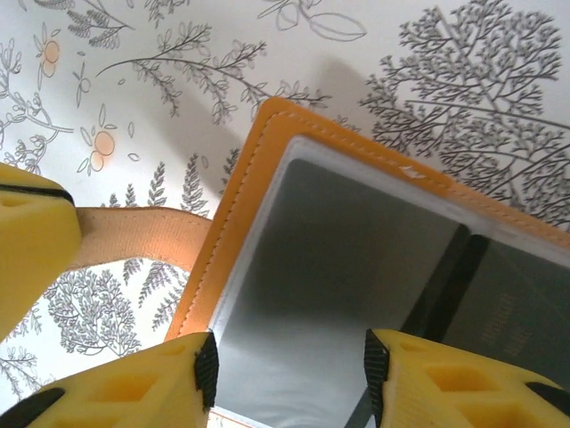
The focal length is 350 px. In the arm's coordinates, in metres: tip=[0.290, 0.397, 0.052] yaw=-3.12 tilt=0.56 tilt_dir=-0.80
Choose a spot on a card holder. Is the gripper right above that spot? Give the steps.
Card holder: pixel (239, 209)
Where the gripper would land: (306, 331)
Error right in the picture ~ -0.019 m
Error up in the picture ~ 0.036 m
Picture right, in the arm's axes = (cos(yaw), sin(yaw)) = (cos(-3.12), sin(-3.12)) = (-1.000, -0.022)
Picture up, in the arm's axes = (-sin(yaw), cos(yaw)) = (0.022, -1.000)
Move = error right * picture right + error up * picture up = -0.019 * (-1.000, -0.022) + 0.036 * (0.022, -1.000) = (0.020, -0.036) m
Goal = tip + move = (0.290, 0.397) + (0.020, -0.036) = (0.310, 0.361) m
Length of the move = sqrt(0.020**2 + (-0.036)**2) = 0.041 m
Lined up (within 0.02 m)? 0.041 >= 0.02, so no
